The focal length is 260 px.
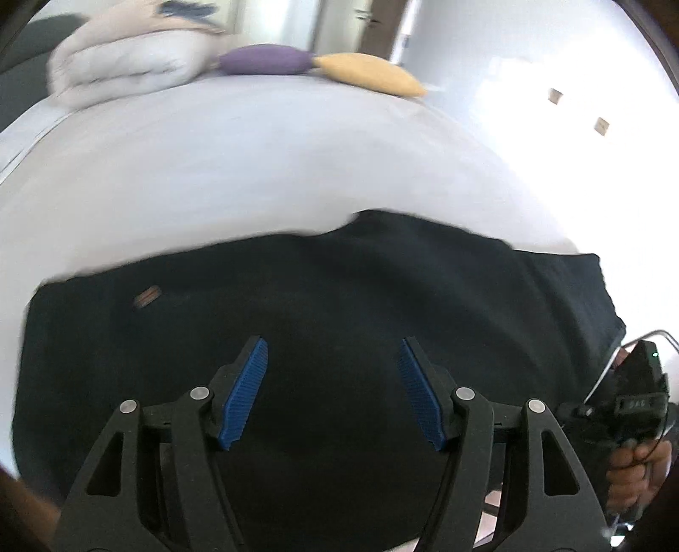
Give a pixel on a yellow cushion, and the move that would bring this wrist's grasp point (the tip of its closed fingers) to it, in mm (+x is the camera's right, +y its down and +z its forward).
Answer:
(369, 77), offset (117, -705, 569)

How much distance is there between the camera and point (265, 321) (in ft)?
0.550

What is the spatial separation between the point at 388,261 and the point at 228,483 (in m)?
0.198

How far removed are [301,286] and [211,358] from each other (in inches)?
3.15

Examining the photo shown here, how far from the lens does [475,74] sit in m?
1.369

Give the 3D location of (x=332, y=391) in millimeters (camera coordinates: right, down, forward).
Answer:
(-1, 70, 150)

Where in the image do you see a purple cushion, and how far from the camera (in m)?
(263, 60), 0.663 m

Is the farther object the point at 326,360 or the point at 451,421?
the point at 326,360

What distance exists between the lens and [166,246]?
8.22 inches

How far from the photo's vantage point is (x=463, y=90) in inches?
60.28

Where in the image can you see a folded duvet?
[127, 68]

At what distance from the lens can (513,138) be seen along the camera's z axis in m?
1.208

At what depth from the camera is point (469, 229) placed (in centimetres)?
30.9

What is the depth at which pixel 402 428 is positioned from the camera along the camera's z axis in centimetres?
14.2

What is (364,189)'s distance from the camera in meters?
0.316

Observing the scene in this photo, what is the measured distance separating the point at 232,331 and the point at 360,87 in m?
0.914

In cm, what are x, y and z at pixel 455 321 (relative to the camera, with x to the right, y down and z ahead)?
(9.6, 3.6, 19.3)

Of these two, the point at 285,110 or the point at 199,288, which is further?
the point at 285,110

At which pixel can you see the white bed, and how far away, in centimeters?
(212,170), 28.9 centimeters

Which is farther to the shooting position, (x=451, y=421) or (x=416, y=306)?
(x=416, y=306)

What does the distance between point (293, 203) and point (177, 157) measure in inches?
7.82
